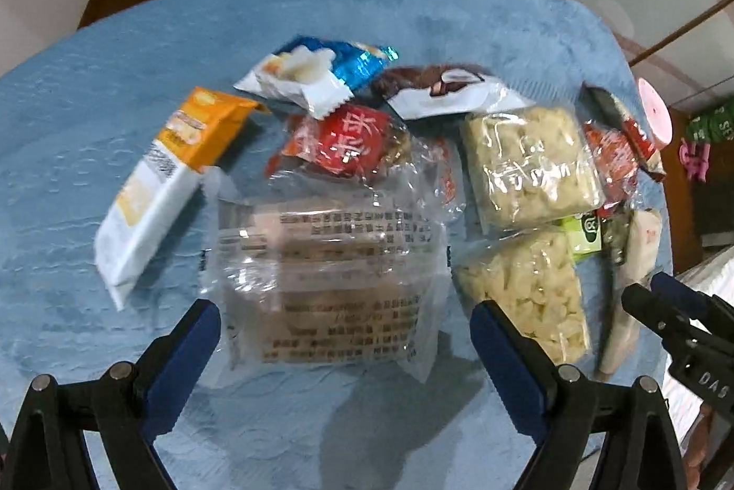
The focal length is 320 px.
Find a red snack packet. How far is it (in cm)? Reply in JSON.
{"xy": [345, 143], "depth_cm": 13.5}
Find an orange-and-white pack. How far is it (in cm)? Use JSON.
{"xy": [205, 125], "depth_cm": 13.9}
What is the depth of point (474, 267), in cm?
15.3
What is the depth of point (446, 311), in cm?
16.2
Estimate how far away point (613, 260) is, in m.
0.156
